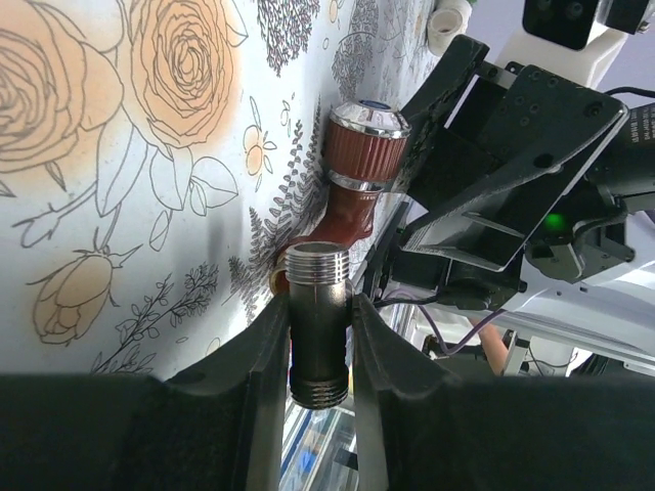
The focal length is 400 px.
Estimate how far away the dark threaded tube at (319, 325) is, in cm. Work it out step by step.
Physical size ≈ 5.1 cm
Endpoints: (317, 242), (322, 409)
Size in the image = √((322 - 317)² + (409 - 242)²) = 167 px
Distance from the camera = focal length × physical size / size in the image = 400 × 5.1 / 167 = 12.2 cm
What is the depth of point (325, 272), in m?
0.12
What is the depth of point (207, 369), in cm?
7.9
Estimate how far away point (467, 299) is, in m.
0.43
